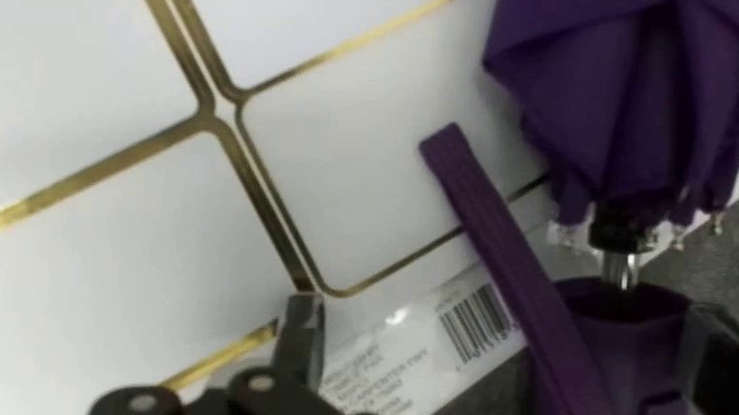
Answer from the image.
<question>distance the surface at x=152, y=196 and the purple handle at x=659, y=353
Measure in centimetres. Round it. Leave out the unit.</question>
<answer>13</answer>
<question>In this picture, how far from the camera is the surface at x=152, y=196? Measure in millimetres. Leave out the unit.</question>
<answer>149</answer>
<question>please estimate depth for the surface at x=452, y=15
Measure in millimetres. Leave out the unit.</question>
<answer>162</answer>
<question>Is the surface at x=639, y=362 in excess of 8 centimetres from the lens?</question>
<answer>yes</answer>
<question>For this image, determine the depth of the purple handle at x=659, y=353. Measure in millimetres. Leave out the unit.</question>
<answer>159</answer>
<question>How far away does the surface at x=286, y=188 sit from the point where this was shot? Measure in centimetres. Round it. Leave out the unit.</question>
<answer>16</answer>
